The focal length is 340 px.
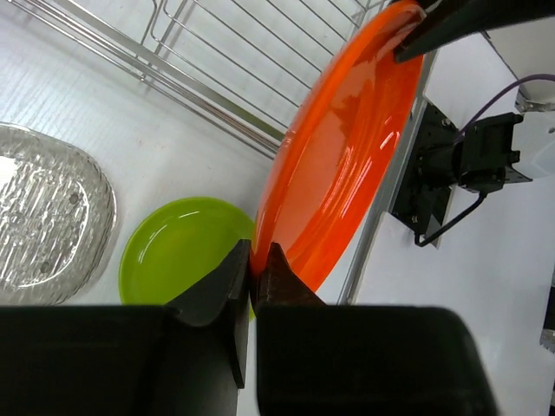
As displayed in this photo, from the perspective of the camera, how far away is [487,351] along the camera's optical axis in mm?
600

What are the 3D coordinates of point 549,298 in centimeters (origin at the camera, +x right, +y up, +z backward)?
(59.1, -18.5, -71.5)

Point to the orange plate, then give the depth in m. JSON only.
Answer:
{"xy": [347, 147], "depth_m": 0.189}

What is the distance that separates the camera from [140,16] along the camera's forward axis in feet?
1.097

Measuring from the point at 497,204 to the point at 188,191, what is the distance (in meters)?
0.575

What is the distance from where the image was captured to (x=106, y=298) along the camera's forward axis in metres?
0.314

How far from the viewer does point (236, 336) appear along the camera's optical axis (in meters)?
0.087

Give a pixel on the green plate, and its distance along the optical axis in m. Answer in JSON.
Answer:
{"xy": [178, 251], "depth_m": 0.339}

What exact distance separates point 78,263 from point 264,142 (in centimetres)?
22.7

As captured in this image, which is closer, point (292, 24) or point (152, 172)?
point (152, 172)

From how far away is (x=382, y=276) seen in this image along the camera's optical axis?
18.75 inches

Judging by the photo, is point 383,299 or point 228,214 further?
point 383,299

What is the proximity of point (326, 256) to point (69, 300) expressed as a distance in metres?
0.237

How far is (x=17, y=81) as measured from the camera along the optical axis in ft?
0.939

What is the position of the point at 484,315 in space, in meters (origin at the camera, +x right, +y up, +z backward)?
(0.378, -0.185, -0.596)

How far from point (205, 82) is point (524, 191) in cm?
66.2

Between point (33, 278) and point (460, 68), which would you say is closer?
point (33, 278)

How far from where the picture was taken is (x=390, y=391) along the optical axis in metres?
0.029

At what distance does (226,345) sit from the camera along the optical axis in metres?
0.072

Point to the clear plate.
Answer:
[48, 217]
